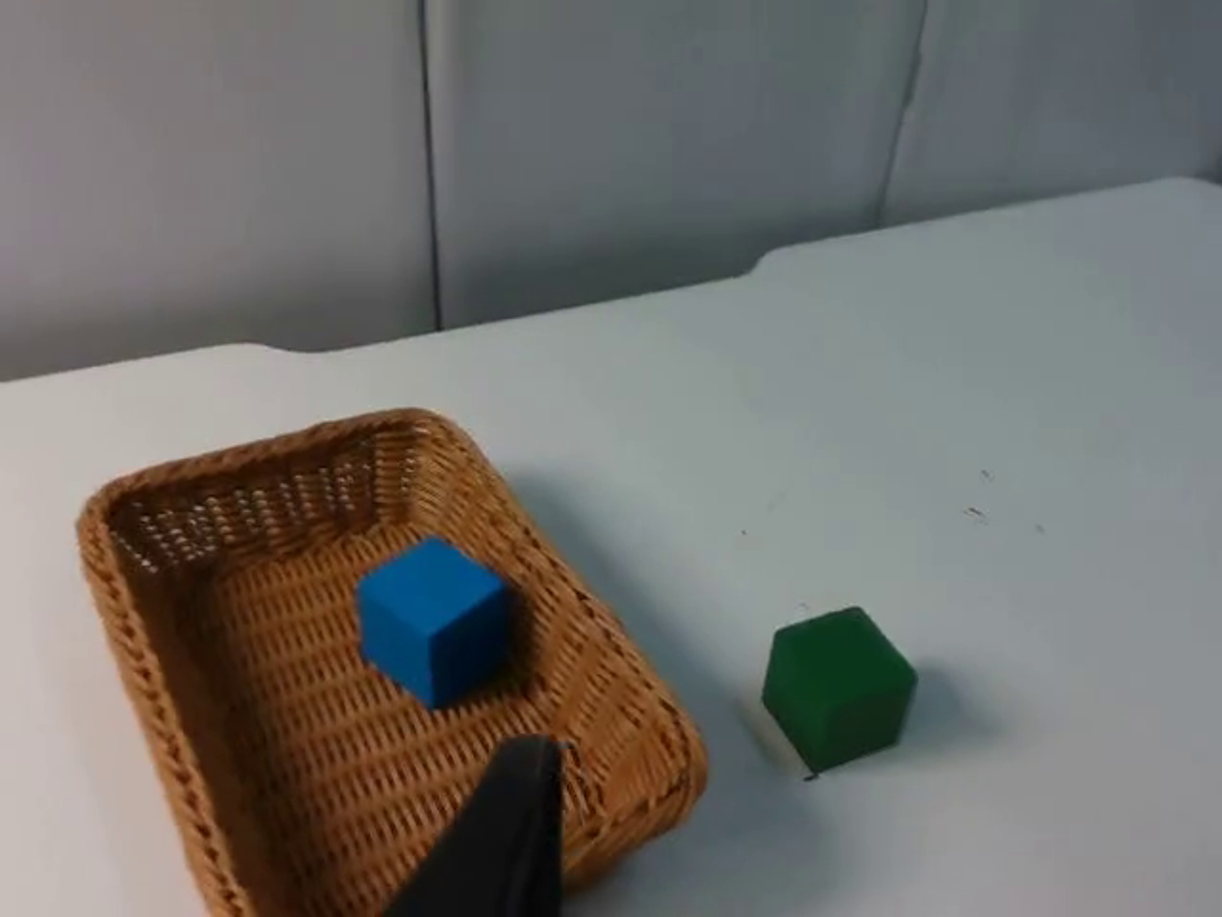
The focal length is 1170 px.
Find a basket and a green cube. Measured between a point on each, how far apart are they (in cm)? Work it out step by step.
Basket: pixel (631, 669), depth ~ 51.0 cm
Green cube: pixel (839, 684), depth ~ 53.4 cm
Offset in the image plane ~ 9.6 cm
Depth offset = 53.4 - 51.0 = 2.4 cm
Distance = sqrt(offset in the image plane**2 + depth offset**2) = sqrt(9.6**2 + 2.4**2) = 9.9 cm
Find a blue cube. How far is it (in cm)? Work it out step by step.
Location: (434, 619)
Edge pixels: (369, 572), (500, 668)
Size in the image = sqrt((500 - 369)**2 + (668 - 572)**2) = 162 px
Actual size ~ 8.0 cm
Distance = focal length * actual size / size in the image = 1170 * 8.0 / 162 = 57.8 cm
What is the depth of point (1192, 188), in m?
1.131
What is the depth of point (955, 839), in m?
0.536
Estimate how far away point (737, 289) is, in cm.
91.7
